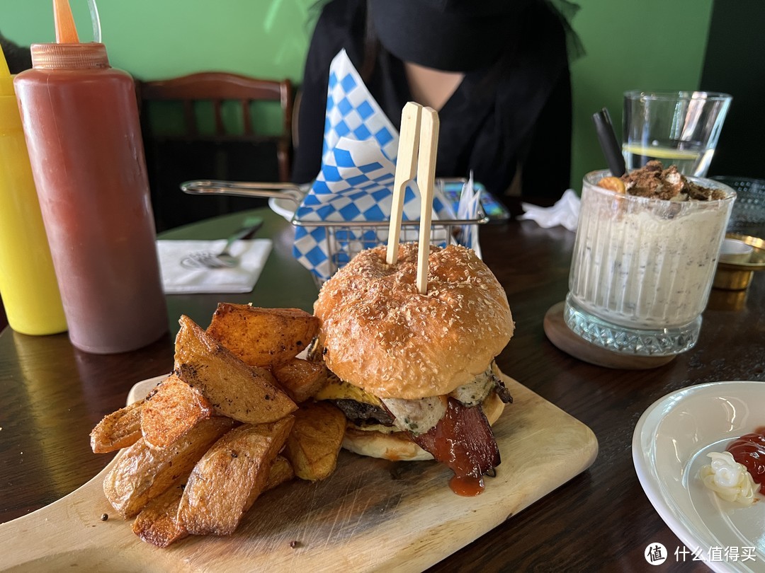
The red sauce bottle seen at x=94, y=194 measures 2.3 inches across.
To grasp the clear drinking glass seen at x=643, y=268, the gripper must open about 3.3 inches.
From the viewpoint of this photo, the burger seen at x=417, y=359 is 11.6 inches away.
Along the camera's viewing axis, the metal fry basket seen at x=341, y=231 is 18.3 inches out.
